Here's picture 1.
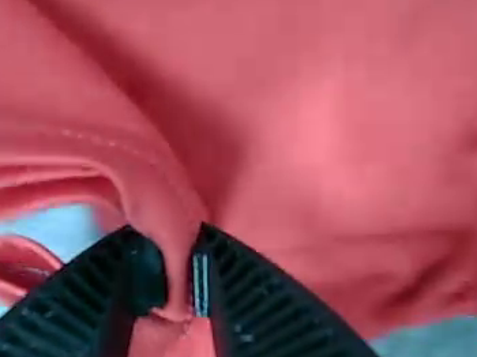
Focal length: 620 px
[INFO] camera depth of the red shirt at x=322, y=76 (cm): 17.3
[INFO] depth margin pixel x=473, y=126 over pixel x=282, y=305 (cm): 8.0
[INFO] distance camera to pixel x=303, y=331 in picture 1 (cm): 9.6
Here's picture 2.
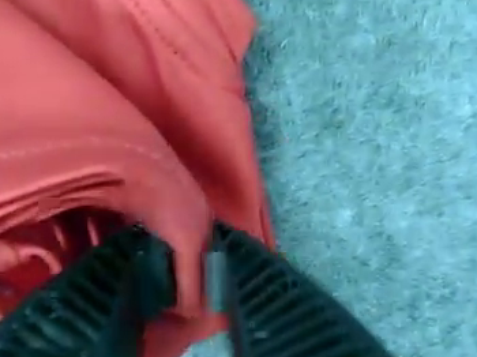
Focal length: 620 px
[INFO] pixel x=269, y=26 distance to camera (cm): 18.8
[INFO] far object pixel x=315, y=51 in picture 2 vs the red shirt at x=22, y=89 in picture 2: pixel x=315, y=51 in picture 2
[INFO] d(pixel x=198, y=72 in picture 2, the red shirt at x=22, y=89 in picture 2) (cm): 4.4
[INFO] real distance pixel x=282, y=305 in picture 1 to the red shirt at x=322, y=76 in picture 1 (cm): 8.7
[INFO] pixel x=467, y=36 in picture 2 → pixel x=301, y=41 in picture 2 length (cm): 5.6
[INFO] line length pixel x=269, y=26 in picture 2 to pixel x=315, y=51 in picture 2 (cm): 1.7
